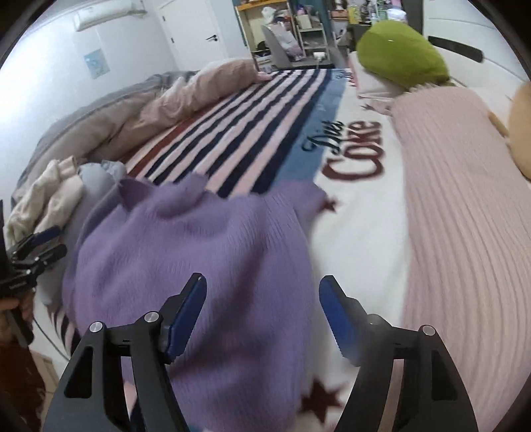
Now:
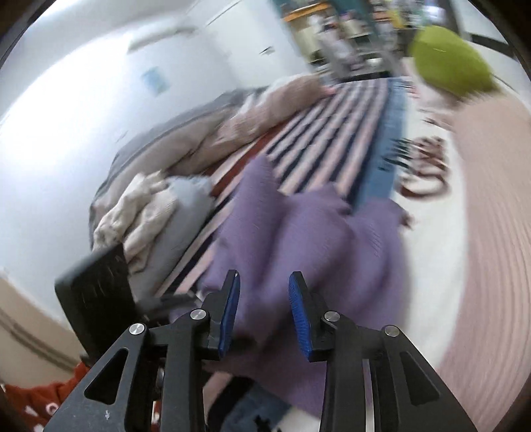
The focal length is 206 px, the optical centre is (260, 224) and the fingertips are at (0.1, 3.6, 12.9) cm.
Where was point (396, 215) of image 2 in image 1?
[315, 198]
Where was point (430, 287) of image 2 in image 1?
[359, 279]
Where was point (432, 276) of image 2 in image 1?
[362, 266]
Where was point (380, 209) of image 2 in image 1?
[296, 189]
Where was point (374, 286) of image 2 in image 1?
[279, 277]
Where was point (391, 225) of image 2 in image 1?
[308, 210]
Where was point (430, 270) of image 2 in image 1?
[359, 258]
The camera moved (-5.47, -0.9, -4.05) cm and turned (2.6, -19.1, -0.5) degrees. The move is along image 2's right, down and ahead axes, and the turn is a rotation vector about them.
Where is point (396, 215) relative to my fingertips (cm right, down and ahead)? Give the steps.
In image 1: (315, 198)
Lens distortion: large, but it has little effect on this depth
Corrected for the turn = (315, 198) rotated by (-2.6, 19.1, 0.5) degrees = (399, 205)
Shift in y = 205 − 215 = -10 px
Pixels from centre = 205 − 224 = -19 px
Depth = (focal length × move down − pixels from centre × move ahead) ÷ shift = (206 × (-0.9) − (-19) × (-4.05)) ÷ (-10) = (-185.4 − 76.95) ÷ (-10) = -262.35 ÷ (-10) = 26.2 cm
Right of the camera ≈ 20.5 cm
Down from the camera ≈ -1.4 cm
Offset = (right, down, depth) − fingertips = (20.5, -1.4, 26.2) − (0.1, 3.6, 12.9) = (20.4, -5.0, 13.3) cm
If I closed now, would that point be between the fingertips? no
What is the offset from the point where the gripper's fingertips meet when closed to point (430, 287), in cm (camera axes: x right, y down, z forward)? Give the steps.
In image 1: (359, 279)
Lens distortion: too large to triangulate
Depth by eye ≈ 18.8 cm
Right of the camera ≈ 21.9 cm
Down from the camera ≈ 8.1 cm
Offset = (right, down, depth) − fingertips = (21.9, 8.1, 18.8) − (0.1, 3.6, 12.9) = (21.8, 4.5, 5.9) cm
If I closed now, would that point be between the fingertips? no
